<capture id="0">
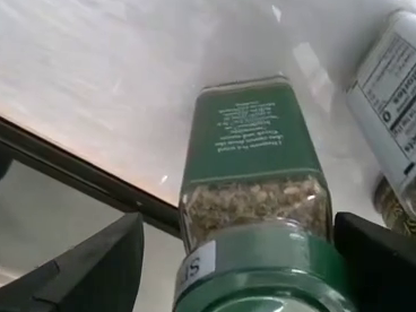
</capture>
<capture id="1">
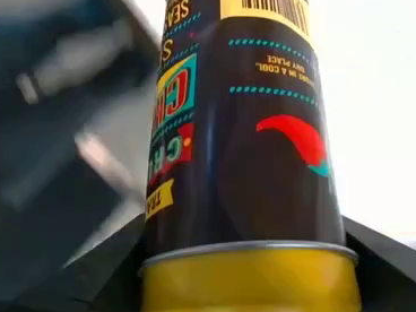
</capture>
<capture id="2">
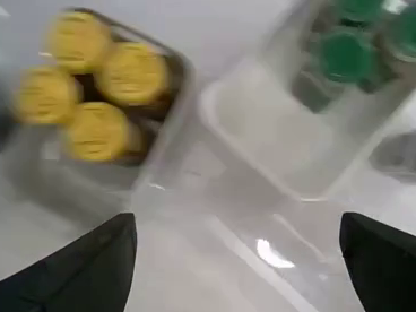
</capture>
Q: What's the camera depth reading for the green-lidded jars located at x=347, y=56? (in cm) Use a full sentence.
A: Relative to the camera, the green-lidded jars located at x=347, y=56 sits at a depth of 27.8 cm.
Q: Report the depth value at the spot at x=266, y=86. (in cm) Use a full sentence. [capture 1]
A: The camera is separated from the spot at x=266, y=86 by 8.6 cm.
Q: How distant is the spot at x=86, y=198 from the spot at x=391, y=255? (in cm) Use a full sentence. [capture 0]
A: The distance from the spot at x=391, y=255 to the spot at x=86, y=198 is 17.2 cm.
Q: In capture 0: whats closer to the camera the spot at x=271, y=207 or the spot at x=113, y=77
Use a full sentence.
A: Out of the spot at x=271, y=207 and the spot at x=113, y=77, closest to the camera is the spot at x=271, y=207.
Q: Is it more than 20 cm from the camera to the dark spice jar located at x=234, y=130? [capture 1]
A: Nope.
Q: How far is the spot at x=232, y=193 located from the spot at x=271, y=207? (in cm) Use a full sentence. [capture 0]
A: distance from the spot at x=232, y=193 to the spot at x=271, y=207 is roughly 1.1 cm
